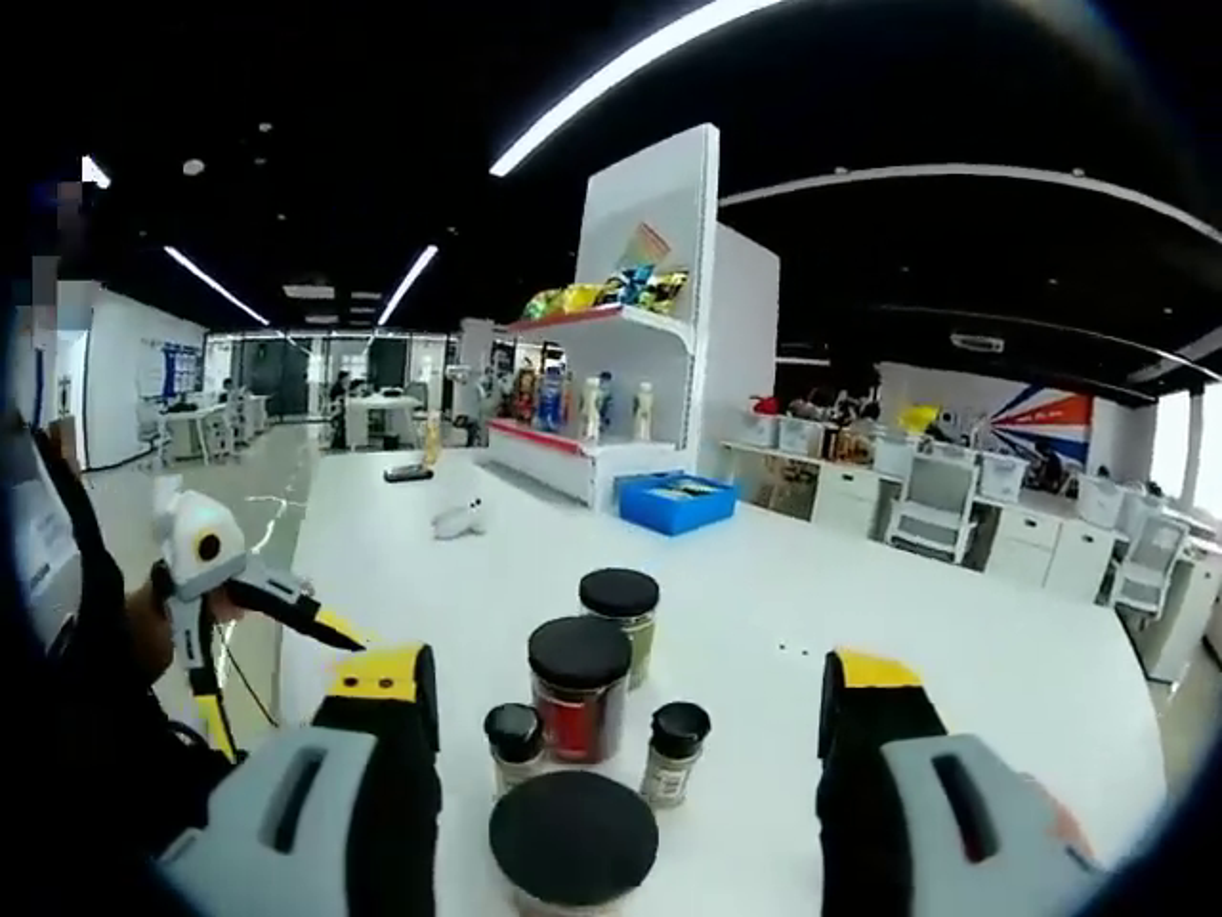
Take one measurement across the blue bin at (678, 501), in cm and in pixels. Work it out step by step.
Actual span ≈ 32.1 cm
Opposite edges: (615, 503), (736, 503)
Apparent span = 736 − 615 = 121 px
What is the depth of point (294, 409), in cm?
513.2
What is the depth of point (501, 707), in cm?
23.1
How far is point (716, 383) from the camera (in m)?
2.982
